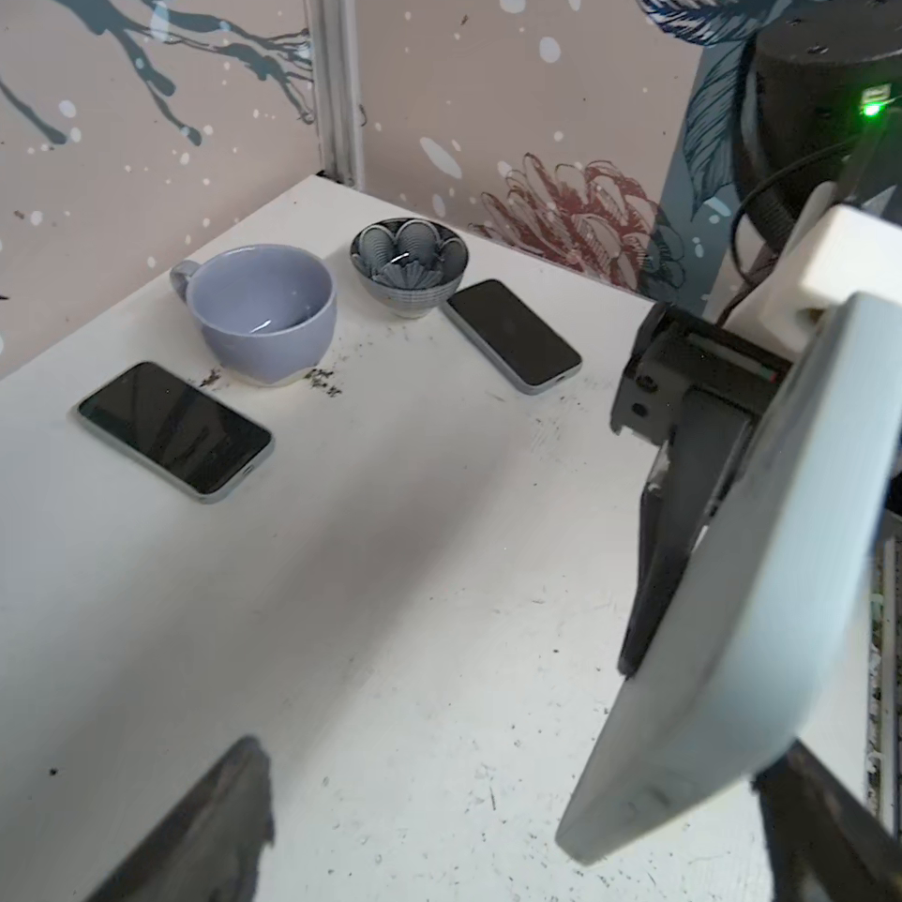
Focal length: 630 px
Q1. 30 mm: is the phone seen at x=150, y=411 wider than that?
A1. Yes

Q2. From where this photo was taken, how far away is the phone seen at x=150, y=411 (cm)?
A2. Roughly 50.9 cm from the viewpoint.

